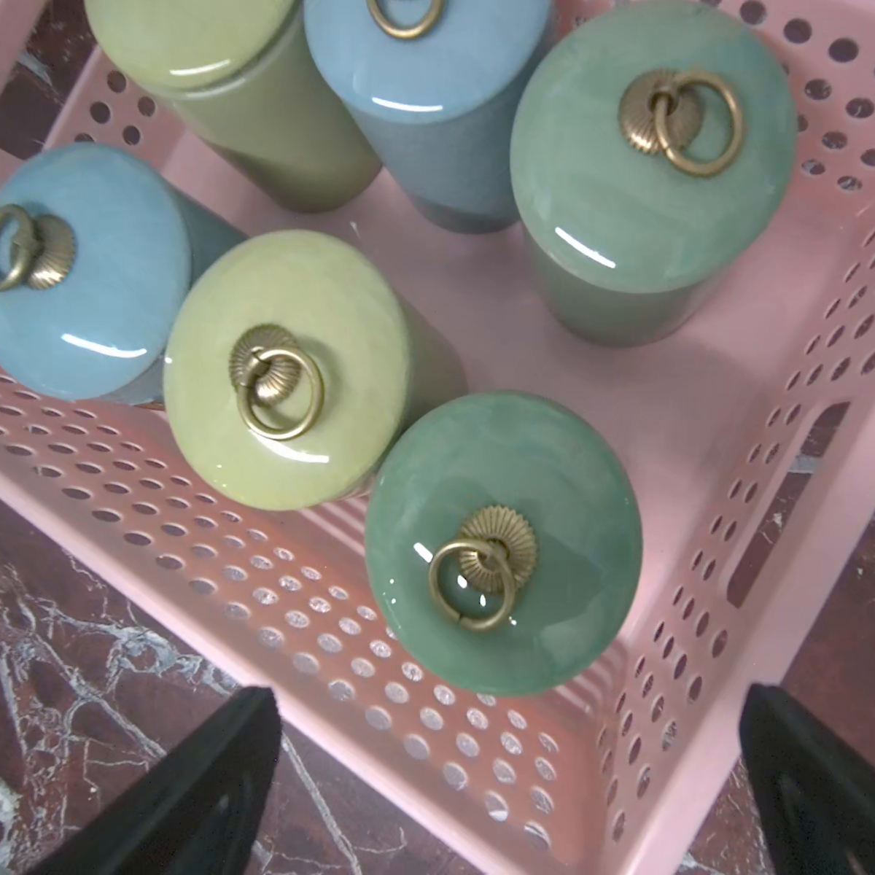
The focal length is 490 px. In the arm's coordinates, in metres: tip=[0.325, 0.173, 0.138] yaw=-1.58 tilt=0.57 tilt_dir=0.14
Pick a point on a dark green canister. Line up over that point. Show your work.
Dark green canister: pixel (506, 541)
Where the gripper would land: (522, 651)
Offset right in the image ≈ -0.004 m
Offset up in the image ≈ 0.028 m
Image right, in the arm's axes = (cos(yaw), sin(yaw)) = (cos(-1.58), sin(-1.58)) = (-0.009, -1.000)
Image up, in the arm's axes = (-sin(yaw), cos(yaw)) = (1.000, -0.009)
Move = offset right × image right + offset up × image up = -0.004 × (-0.009, -1.000) + 0.028 × (1.000, -0.009) = (0.028, 0.004) m
Goal = tip + move = (0.325, 0.173) + (0.028, 0.004) = (0.353, 0.177) m
Distance to move = √(0.028² + 0.004²) = 0.028 m
Lined up before the move (within 0.02 m)? 0.028 ≥ 0.02, so no
